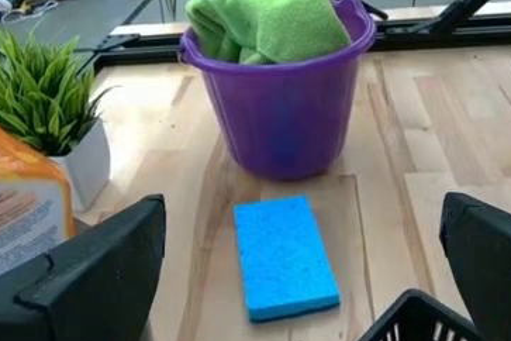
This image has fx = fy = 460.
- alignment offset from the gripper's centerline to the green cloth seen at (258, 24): left by 0.6 in, up by 0.5 in
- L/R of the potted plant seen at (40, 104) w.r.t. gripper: left
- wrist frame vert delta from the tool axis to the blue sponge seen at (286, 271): down by 5.7 in
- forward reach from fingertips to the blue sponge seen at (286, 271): 6.7 in
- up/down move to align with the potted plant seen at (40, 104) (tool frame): down by 1.8 in
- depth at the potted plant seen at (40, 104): 14.0 in
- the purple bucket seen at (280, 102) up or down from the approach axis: down
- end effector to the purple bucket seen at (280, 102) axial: 9.6 in
